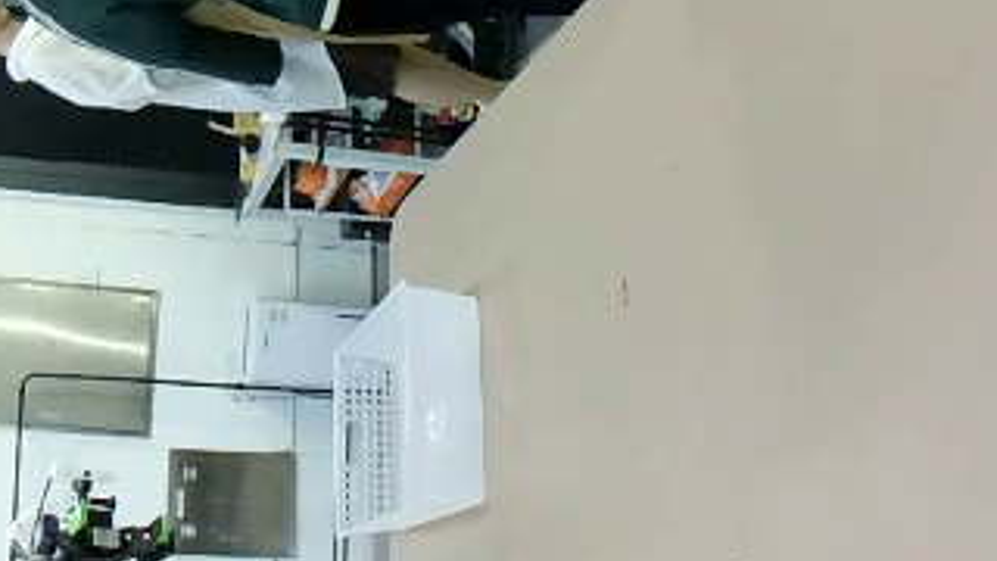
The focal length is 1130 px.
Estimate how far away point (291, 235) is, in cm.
459.9
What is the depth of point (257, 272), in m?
4.51
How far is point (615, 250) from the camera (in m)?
0.77
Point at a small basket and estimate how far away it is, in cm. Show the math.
Position in the image: (403, 369)
Endpoints: (403, 285), (411, 524)
Apparent size = sqrt((411 - 403)**2 + (524 - 285)**2) = 239 px
Real size ~ 23.7 cm
Distance from the camera = focal length * real size / apparent size = 1130 * 23.7 / 239 = 112.1 cm
